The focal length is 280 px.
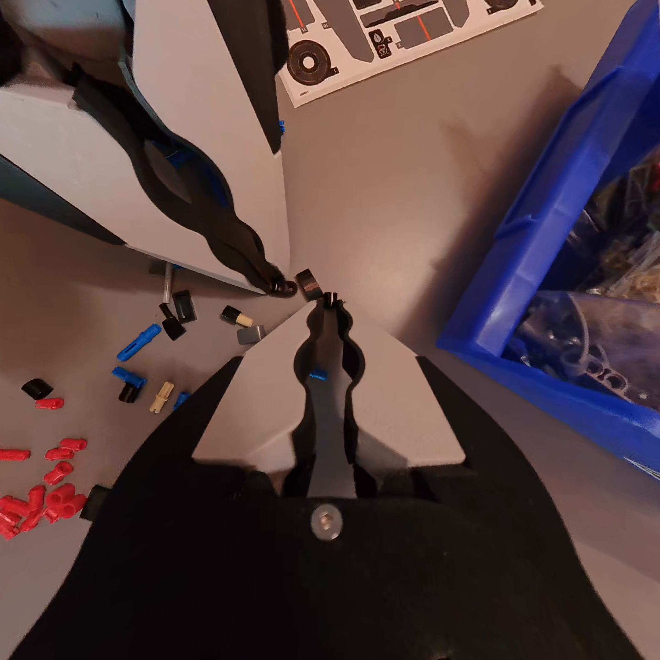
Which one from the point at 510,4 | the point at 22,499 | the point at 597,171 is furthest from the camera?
the point at 510,4

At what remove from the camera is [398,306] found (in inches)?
6.29

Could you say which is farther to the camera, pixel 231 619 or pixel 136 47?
pixel 136 47

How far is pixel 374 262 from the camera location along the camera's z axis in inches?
6.22

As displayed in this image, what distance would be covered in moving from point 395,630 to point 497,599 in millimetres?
16

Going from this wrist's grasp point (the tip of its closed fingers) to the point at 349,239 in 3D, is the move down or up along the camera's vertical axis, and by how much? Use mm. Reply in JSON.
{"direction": "up", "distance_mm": 36}

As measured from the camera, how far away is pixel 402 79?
0.520 ft

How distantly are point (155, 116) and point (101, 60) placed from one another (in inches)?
1.34

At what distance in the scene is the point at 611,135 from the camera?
115 millimetres

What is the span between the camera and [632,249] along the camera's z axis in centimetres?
13.7

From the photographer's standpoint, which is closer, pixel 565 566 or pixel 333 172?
pixel 565 566

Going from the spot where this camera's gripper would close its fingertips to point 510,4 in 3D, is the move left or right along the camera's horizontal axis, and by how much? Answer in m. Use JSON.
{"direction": "right", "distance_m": 0.106}

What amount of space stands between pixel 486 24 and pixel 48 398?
1.037ft

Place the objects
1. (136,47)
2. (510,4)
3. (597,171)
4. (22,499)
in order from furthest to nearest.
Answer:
1. (510,4)
2. (22,499)
3. (597,171)
4. (136,47)

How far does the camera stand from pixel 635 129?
0.140 m

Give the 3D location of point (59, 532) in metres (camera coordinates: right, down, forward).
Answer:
(-0.137, 0.103, 0.140)

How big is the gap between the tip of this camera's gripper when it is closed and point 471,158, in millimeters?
120

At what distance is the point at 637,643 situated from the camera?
17.7 cm

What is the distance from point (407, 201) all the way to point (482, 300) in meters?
0.077

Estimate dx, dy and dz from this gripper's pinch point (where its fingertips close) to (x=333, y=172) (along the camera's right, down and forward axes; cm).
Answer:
(0.1, -7.3, 0.3)

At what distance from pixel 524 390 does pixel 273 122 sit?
0.145 metres

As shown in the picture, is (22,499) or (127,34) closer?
(127,34)

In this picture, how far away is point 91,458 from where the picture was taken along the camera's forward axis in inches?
5.59

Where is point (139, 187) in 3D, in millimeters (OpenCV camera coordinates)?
(-58, -43, 84)

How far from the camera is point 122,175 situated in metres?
0.081

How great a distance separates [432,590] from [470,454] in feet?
0.099

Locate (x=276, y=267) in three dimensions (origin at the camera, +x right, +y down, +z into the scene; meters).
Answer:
(-0.026, -0.030, 0.135)
